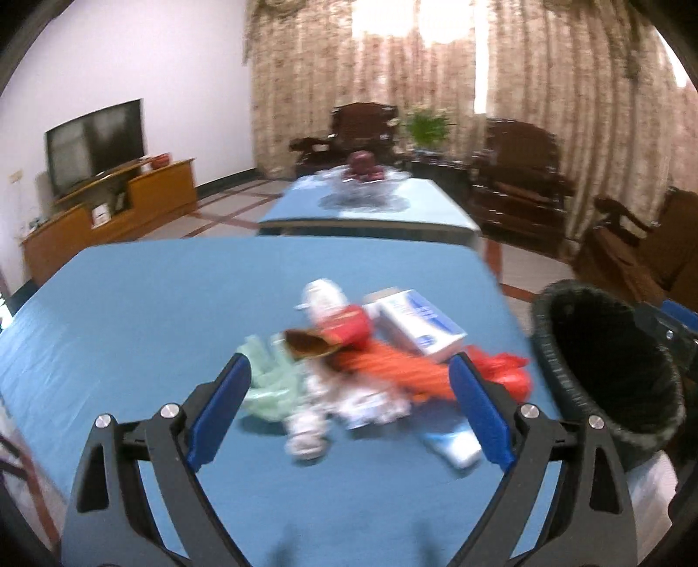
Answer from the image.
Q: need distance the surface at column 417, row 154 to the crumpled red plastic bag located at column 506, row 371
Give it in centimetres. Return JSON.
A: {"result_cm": 224.7}
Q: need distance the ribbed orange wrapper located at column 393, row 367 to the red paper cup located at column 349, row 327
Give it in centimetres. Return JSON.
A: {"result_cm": 5.5}
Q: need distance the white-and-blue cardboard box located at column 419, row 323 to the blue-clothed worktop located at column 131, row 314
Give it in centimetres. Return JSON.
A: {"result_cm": 44.5}
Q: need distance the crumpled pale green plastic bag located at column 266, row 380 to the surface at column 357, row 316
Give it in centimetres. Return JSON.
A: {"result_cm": 11.0}
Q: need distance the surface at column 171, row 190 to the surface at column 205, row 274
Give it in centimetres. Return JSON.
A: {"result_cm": 261.9}
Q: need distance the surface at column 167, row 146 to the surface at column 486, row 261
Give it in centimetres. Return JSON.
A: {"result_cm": 338.9}
